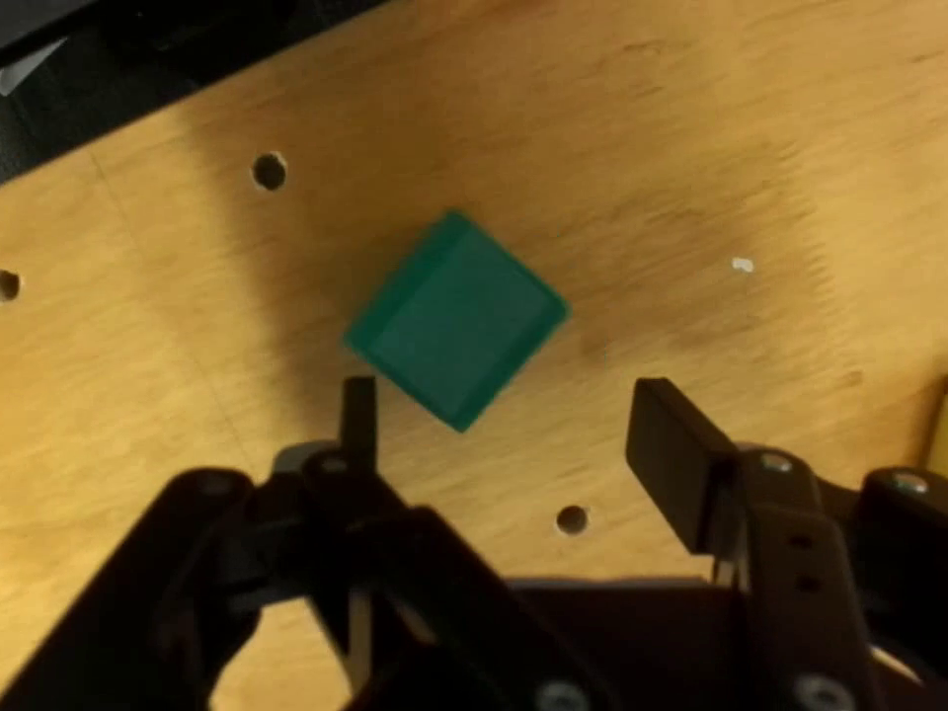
- Does the green block surpass 0.08m in width?
Options: No | Yes
- No
